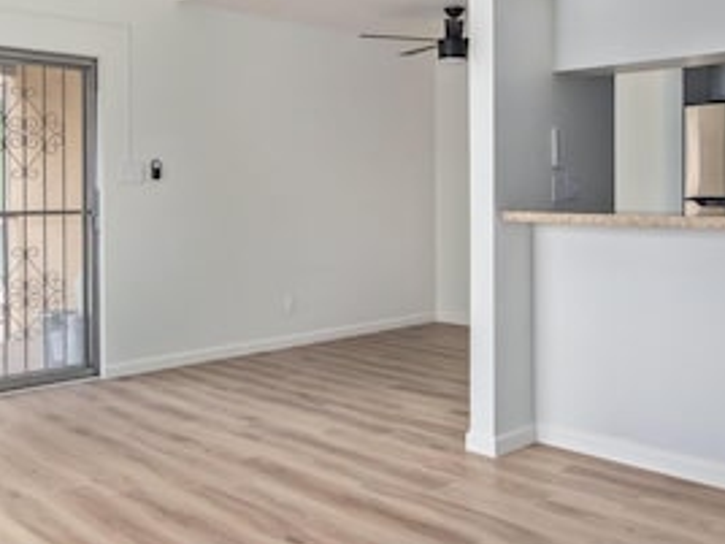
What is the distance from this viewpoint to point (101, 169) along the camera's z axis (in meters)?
5.47

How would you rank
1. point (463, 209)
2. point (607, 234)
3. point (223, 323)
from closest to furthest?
point (607, 234), point (223, 323), point (463, 209)

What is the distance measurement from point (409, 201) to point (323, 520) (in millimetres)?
4582

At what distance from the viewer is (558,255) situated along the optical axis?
13.4ft

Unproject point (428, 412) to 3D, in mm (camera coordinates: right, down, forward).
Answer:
(356, 750, 4779)

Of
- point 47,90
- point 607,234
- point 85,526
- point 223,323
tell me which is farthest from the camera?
point 223,323

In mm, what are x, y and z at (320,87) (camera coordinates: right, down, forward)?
(-347, -1506, 6674)

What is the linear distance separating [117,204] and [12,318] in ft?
3.18

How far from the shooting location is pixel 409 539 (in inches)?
122

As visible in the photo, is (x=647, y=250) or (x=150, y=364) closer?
(x=647, y=250)

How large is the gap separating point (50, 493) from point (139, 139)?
9.04 feet

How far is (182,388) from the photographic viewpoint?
5365 mm

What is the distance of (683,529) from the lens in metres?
3.20

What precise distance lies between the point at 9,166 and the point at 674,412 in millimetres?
3968

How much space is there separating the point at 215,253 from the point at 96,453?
90.1 inches

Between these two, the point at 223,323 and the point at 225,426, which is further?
the point at 223,323

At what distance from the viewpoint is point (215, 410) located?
485 centimetres

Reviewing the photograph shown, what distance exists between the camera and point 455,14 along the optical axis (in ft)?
18.5

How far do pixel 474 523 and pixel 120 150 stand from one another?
3.52m

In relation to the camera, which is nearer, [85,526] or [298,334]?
[85,526]

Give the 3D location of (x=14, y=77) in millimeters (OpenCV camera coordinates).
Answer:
(-2175, -1221, 5061)

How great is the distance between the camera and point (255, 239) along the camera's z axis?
6.37 metres

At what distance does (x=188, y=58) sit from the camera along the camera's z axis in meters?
5.83
